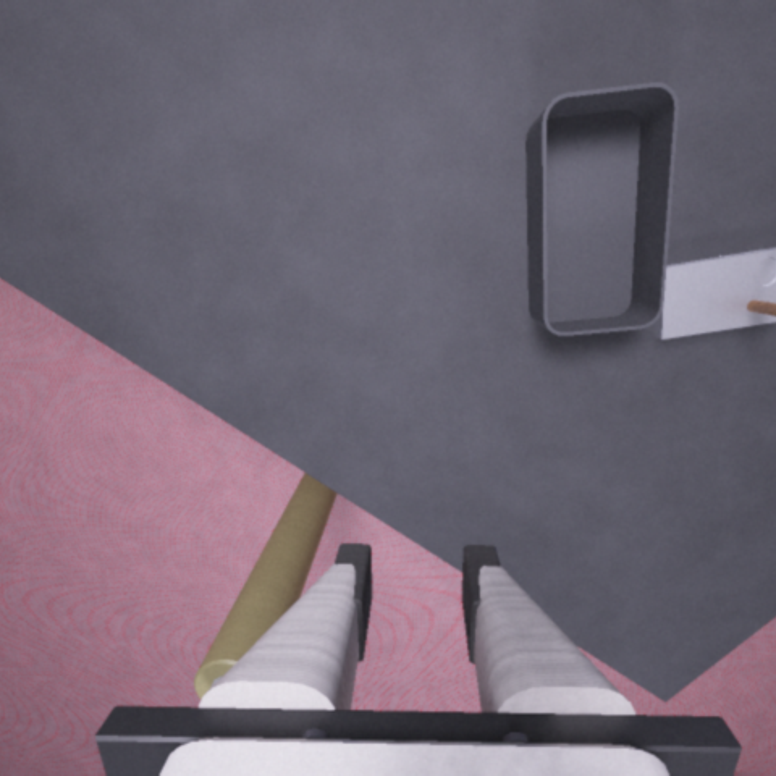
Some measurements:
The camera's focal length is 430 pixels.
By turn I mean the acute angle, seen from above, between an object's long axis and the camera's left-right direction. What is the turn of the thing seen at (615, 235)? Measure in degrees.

83

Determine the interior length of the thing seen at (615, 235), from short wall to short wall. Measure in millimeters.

169

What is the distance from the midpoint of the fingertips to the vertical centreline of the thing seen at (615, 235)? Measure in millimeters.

181

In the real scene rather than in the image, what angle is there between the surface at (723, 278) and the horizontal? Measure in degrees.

0

